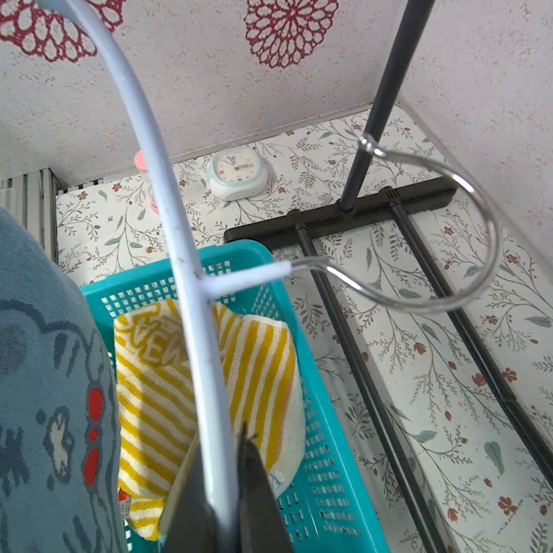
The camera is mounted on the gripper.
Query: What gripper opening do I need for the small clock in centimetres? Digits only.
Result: 10.6
